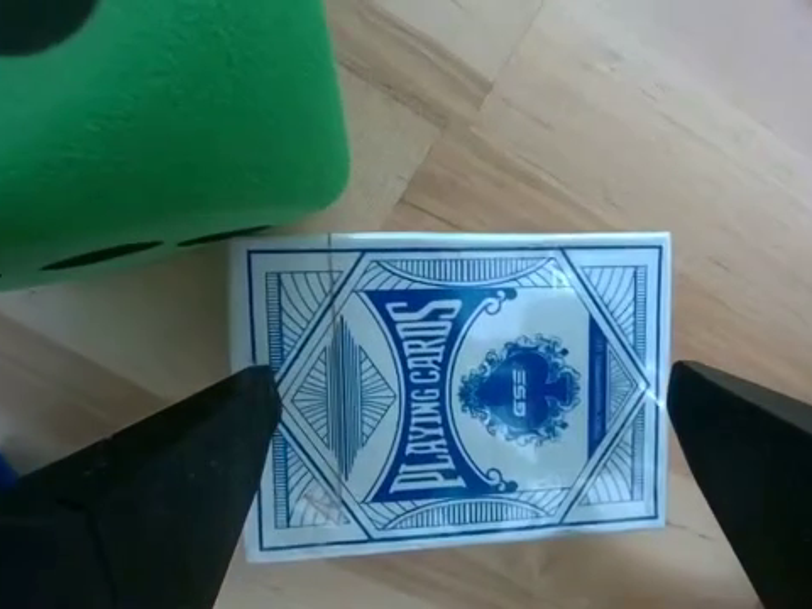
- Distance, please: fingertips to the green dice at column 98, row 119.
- 82 mm
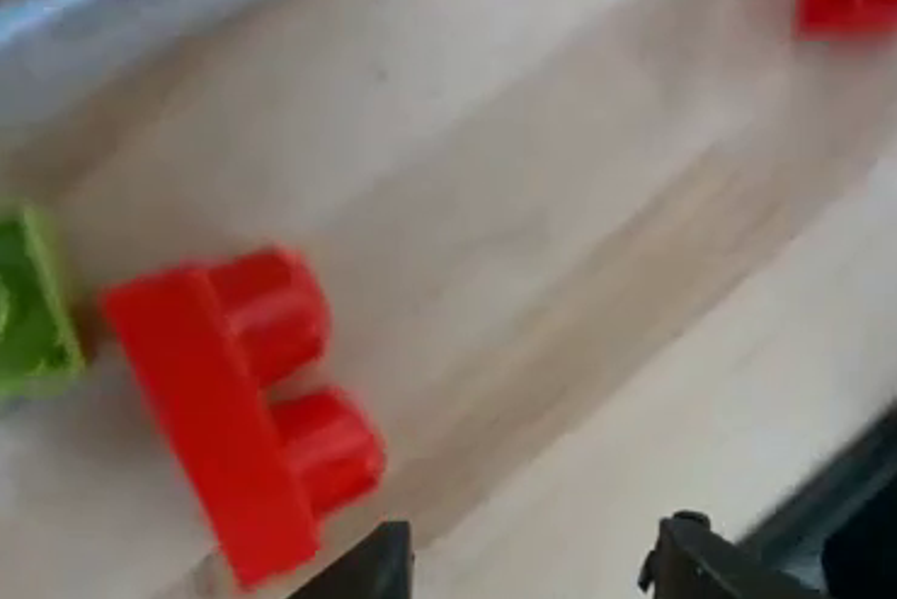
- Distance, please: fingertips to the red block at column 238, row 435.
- 64 mm
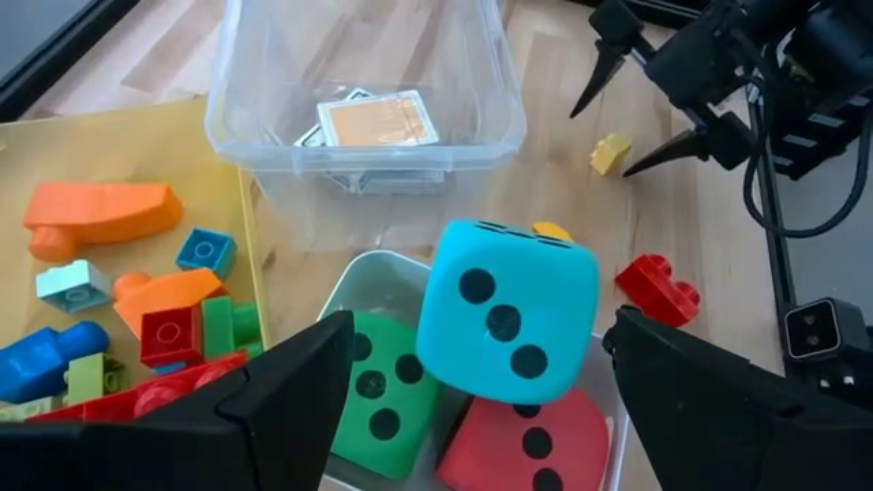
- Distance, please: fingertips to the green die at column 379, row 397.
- 162 mm
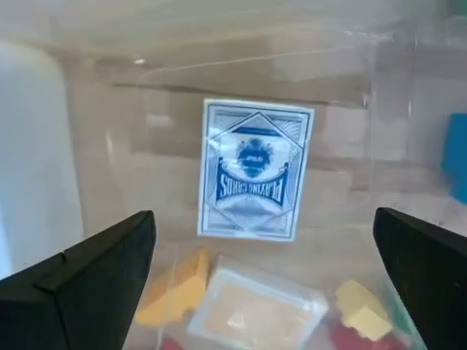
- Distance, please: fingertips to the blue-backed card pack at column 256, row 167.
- 94 mm
